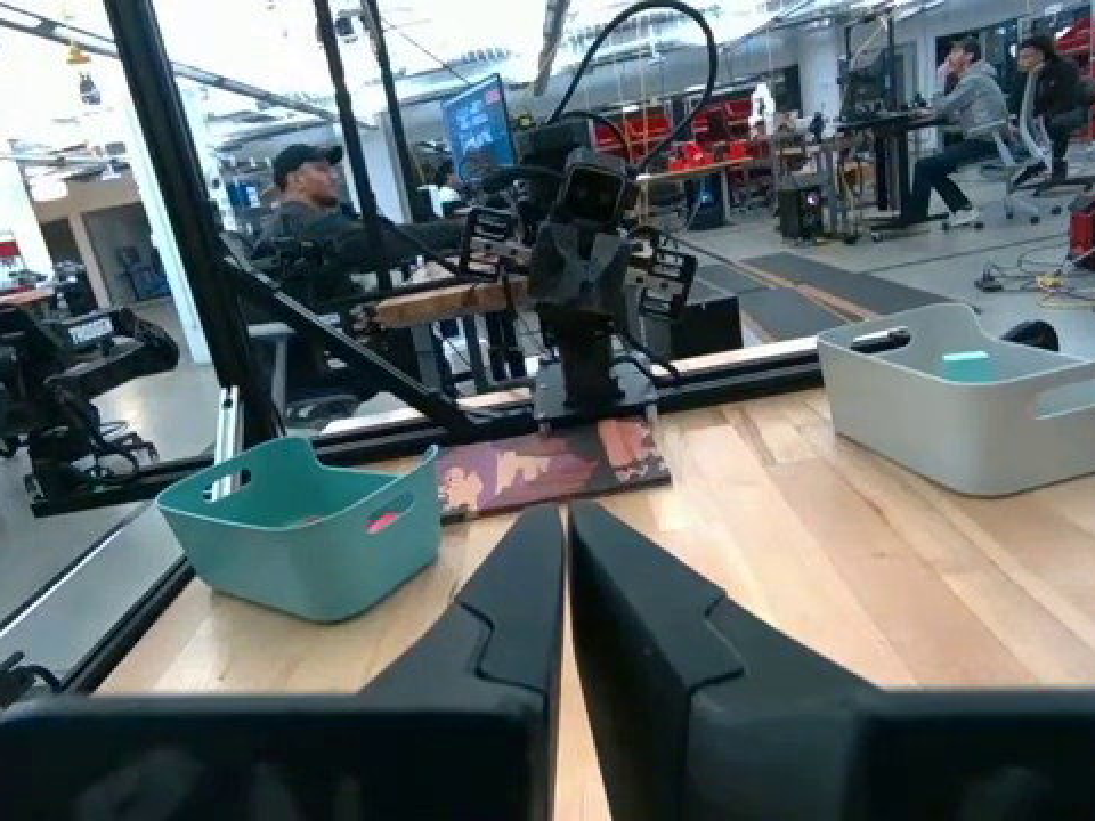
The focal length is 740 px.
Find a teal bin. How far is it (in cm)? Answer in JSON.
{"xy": [320, 534], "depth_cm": 46.7}
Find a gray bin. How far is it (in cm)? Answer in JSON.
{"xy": [1004, 434], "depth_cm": 45.3}
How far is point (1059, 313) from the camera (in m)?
3.35
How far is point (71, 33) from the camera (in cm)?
389.7
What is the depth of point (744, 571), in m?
0.45
